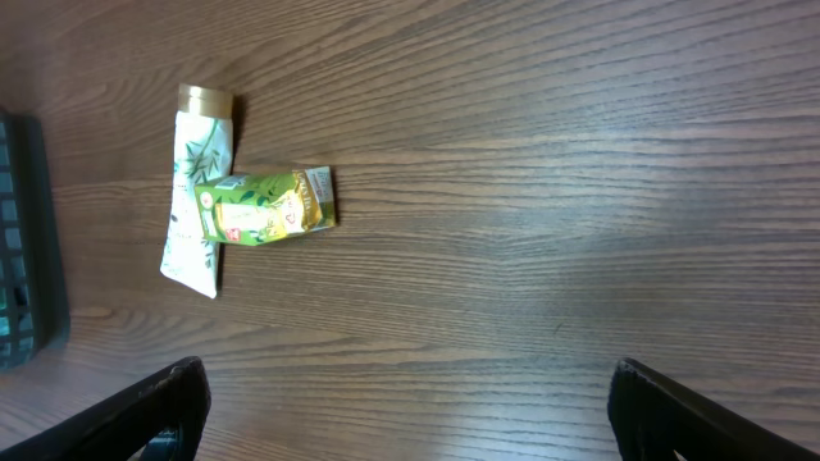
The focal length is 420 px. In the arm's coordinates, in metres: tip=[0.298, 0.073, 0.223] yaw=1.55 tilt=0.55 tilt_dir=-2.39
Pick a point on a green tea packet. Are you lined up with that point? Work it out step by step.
Green tea packet: pixel (260, 210)
Going straight down, the gripper lands at: (532, 263)
Offset right in the picture ≈ -0.219 m
Offset up in the picture ≈ 0.038 m
Picture right, in the arm's axes = (cos(yaw), sin(yaw)) = (cos(1.55), sin(1.55)) = (0.021, 1.000)
Picture up, in the arm's axes = (-sin(yaw), cos(yaw)) = (-1.000, 0.021)
Move = offset right × picture right + offset up × picture up = -0.219 × (0.021, 1.000) + 0.038 × (-1.000, 0.021) = (-0.043, -0.218) m
New position = tip + move = (0.298, 0.073) + (-0.043, -0.218) = (0.255, -0.145) m
Length of the move = √((-0.043)² + (-0.218)²) = 0.222 m
Lined up (within 0.02 m)? 0.222 ≥ 0.02, so no
